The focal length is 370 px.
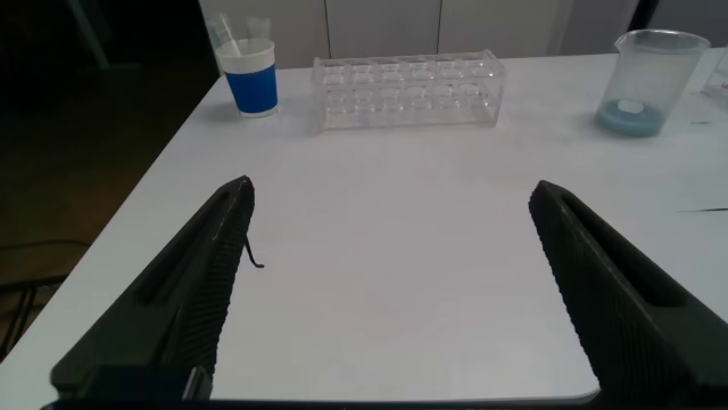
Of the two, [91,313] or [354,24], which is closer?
[91,313]

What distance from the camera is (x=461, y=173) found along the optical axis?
409mm

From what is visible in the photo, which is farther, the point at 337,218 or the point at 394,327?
the point at 337,218

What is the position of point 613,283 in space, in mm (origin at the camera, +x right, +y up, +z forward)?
(55, -17, 78)

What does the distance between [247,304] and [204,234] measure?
223mm

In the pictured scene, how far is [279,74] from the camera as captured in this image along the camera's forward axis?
658mm

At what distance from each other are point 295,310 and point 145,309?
0.23 m

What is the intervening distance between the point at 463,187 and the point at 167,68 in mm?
3197

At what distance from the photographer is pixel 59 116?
2.39m

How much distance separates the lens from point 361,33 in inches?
51.36

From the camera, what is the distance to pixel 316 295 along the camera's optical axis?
29.8cm

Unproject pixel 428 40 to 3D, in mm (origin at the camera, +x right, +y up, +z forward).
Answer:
(258, 590, 1325)

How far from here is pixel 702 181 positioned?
37.7 centimetres

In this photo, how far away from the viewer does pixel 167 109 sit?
237.9 cm

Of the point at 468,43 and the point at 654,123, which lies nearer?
the point at 654,123

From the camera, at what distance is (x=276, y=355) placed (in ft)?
0.86

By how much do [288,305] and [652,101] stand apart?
460 mm
